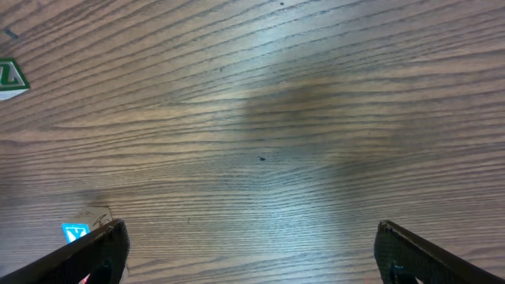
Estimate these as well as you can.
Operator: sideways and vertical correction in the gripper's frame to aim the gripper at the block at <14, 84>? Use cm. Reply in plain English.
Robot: To line the gripper up with the block at <14, 84> in its own frame, it should move 21.6 cm to the left and 2.2 cm up.
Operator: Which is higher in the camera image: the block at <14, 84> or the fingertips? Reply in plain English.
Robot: In the camera image, the block at <14, 84> appears higher than the fingertips.
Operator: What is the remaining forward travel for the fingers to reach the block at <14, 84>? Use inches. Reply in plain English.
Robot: Measured along the approach axis, the fingertips are short of the block at <14, 84> by 6.2 in.
